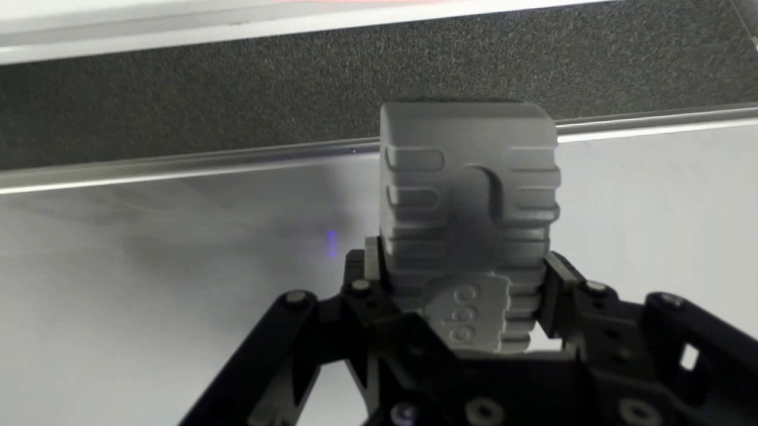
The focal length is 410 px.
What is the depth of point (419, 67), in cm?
140.3
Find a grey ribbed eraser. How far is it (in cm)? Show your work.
Pixel: (469, 175)
Endpoints: (381, 227), (548, 227)
Span in pixels = 548 - 381 = 167 px
Real span ~ 5.7 cm
Depth = focal length * real span / span in pixels = 410 * 5.7 / 167 = 14.0 cm
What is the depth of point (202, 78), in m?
1.454
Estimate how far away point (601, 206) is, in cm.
40.9
